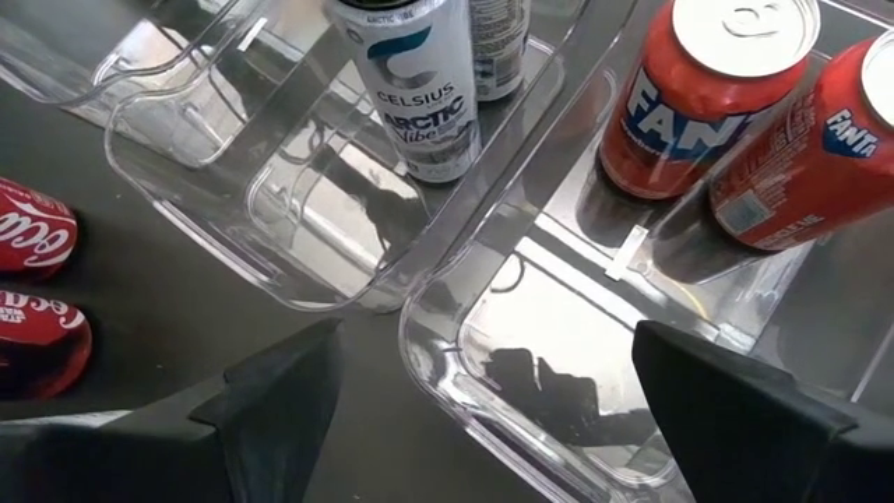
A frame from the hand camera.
Suppose the red soda can at (38, 224) leans over sideways onto the white-labelled can at (497, 81). Which side of the red soda can at (38, 224) should be propped, left or right, camera's view?
=> Right
Would nudging the red soda can at (38, 224) a little to the right in the camera's view make the gap between the red soda can at (38, 224) and the gripper smaller or larger?
=> Smaller
If the photo were rotated 90 degrees clockwise, which would be further left: the red soda can at (38, 224) or the white-labelled can at (497, 81)?
=> The red soda can
